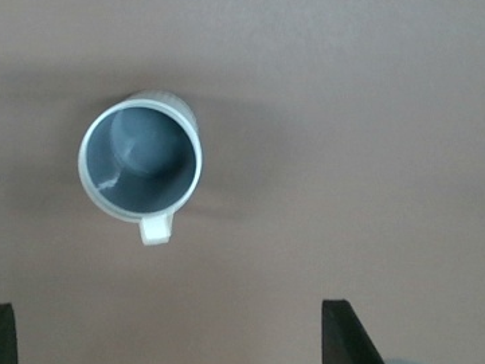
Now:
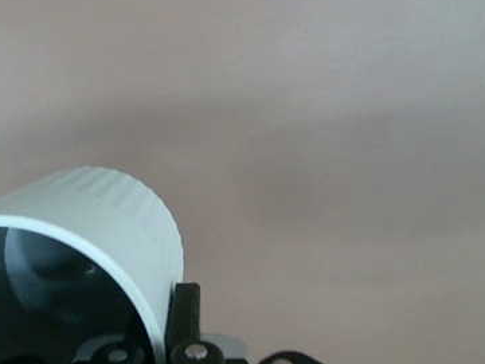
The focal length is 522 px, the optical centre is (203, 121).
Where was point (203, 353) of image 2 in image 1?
on the gripper
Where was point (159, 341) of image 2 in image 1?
on the gripper
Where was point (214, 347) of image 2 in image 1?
on the gripper
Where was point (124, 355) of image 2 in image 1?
on the gripper
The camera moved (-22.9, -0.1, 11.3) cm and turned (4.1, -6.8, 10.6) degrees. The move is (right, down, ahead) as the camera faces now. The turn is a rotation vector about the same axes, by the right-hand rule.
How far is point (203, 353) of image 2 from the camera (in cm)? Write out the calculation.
In image 1: it moves with the camera, so can't triangulate
Depth by eye ≈ 11.6 cm
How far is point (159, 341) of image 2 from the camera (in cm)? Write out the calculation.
In image 1: it moves with the camera, so can't triangulate
Depth by eye ≈ 12.5 cm
